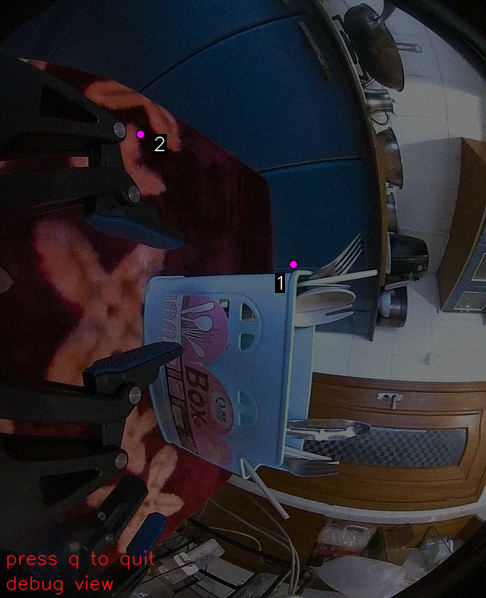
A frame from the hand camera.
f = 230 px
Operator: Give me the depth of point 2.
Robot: 6.6 in
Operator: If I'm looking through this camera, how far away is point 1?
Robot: 37.0 in
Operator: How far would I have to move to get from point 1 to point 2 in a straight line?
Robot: 33.2 in
